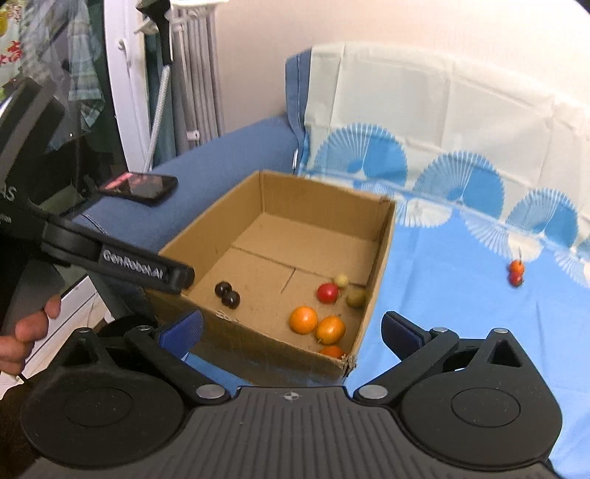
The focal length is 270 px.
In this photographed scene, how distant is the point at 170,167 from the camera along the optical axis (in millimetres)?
504

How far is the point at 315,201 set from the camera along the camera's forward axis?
53.4cm

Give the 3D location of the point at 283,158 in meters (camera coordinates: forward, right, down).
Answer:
(0.703, -0.023, -0.234)

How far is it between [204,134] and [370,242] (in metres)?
0.839

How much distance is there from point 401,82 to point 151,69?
0.831 m

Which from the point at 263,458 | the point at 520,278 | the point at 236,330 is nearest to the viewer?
the point at 263,458

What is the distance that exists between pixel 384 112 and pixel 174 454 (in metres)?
0.768

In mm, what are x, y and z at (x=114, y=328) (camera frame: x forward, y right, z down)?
(342, -269, 122)

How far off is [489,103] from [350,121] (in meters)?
0.395

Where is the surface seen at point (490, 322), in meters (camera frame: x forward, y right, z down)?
(0.389, 0.354, 0.134)

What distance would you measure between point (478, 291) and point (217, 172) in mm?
567

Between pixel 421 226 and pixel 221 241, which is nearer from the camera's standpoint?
pixel 221 241

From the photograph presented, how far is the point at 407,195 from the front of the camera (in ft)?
2.300

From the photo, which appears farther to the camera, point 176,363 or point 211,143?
point 211,143

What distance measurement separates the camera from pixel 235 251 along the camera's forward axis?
50.2 centimetres

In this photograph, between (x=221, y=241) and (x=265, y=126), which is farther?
(x=265, y=126)

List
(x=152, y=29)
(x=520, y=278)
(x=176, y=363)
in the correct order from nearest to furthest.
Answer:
(x=176, y=363)
(x=520, y=278)
(x=152, y=29)

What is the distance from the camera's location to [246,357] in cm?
29.8

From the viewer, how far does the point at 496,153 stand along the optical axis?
545 millimetres

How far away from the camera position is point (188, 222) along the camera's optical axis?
1.443 feet

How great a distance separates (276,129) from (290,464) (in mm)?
780

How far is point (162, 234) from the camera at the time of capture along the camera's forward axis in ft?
1.310

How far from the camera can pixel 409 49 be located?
0.545 meters
